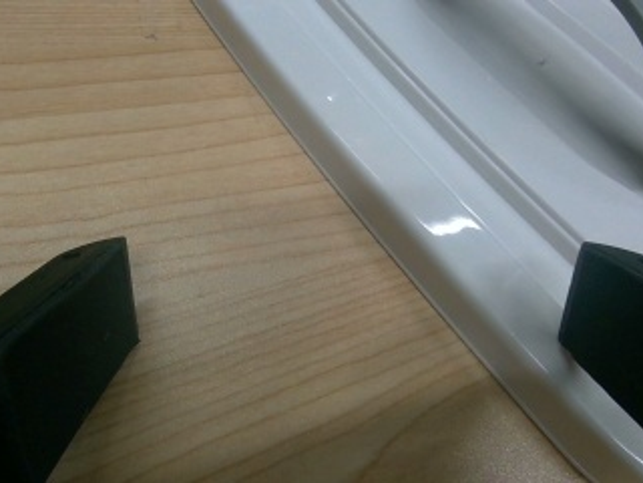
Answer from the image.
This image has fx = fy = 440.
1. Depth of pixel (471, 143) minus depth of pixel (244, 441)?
About 4.5 cm.
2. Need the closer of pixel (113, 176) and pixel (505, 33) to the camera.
Pixel (113, 176) is nearer the lens.
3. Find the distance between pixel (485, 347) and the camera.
About 10.9 cm from the camera.
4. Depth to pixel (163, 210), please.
11.4 cm.
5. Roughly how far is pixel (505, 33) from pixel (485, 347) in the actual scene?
Estimated: 12.6 cm.
